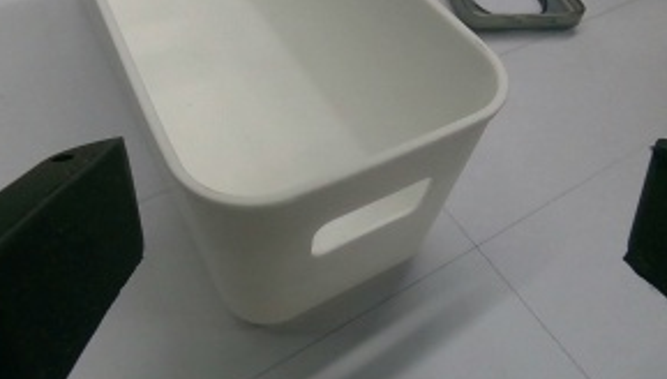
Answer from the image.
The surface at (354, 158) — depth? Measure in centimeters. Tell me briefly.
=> Measured from the camera, the surface at (354, 158) is 24.1 cm away.
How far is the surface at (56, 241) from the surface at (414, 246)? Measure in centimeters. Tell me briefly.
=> The 3D distance between the surface at (56, 241) and the surface at (414, 246) comes to 14.6 cm.
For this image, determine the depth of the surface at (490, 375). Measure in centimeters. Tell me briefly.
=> The camera is separated from the surface at (490, 375) by 18.5 cm.
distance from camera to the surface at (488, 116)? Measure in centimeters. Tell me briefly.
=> The surface at (488, 116) sits 13.2 cm from the camera.
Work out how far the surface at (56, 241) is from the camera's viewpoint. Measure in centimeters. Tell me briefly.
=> The surface at (56, 241) sits 6.9 cm from the camera.
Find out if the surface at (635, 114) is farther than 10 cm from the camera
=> yes
